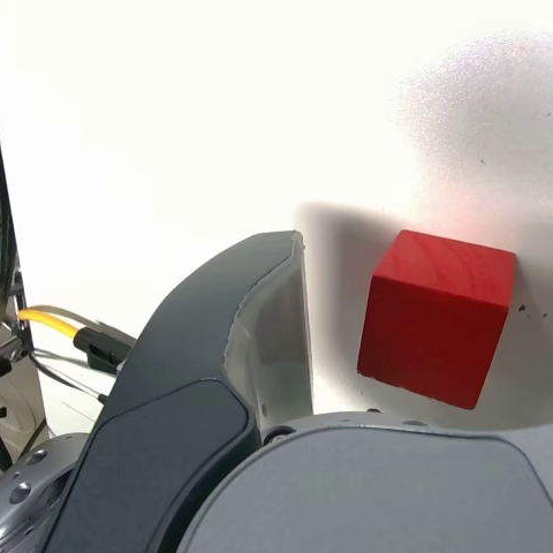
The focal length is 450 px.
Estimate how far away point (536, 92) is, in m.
0.131
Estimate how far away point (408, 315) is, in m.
0.138
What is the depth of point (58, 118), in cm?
21.5
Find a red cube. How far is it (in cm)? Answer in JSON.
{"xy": [437, 317], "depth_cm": 13.4}
